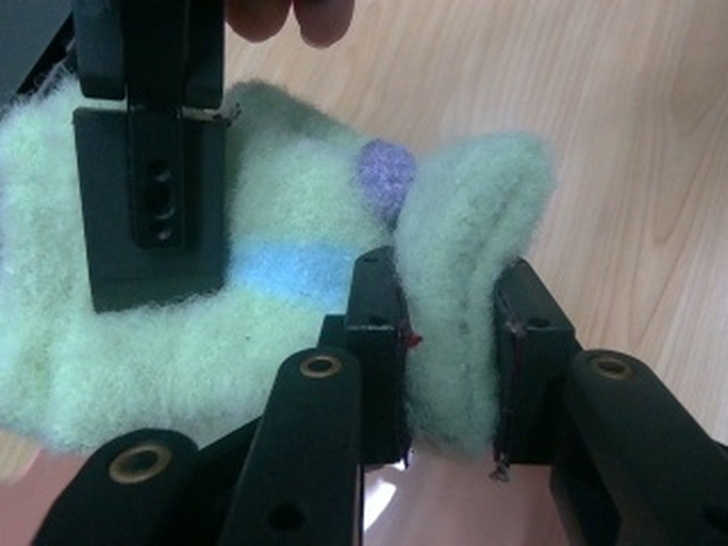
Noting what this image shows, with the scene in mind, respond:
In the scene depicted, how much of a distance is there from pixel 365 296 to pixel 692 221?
0.201 metres

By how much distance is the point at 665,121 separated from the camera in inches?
9.37

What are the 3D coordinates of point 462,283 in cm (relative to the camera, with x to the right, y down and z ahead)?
(1.8, 0.2, 8.6)

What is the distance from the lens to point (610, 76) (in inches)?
10.25

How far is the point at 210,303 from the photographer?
0.105 meters

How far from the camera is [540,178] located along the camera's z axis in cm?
8.7

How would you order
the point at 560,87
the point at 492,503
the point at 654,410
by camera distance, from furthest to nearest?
the point at 560,87 → the point at 492,503 → the point at 654,410

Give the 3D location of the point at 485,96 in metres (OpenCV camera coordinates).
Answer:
(0.073, -0.106, 0.292)

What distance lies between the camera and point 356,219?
0.369 feet

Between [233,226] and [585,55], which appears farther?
[585,55]

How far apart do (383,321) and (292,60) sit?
0.359m

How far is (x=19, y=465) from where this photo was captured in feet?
1.130

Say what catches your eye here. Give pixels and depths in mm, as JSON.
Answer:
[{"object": "glove", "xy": [299, 217], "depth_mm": 113}]

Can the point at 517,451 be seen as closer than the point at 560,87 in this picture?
Yes

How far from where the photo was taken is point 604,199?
237 millimetres

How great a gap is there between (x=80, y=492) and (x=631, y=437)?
0.197 ft

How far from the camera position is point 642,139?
0.240 m
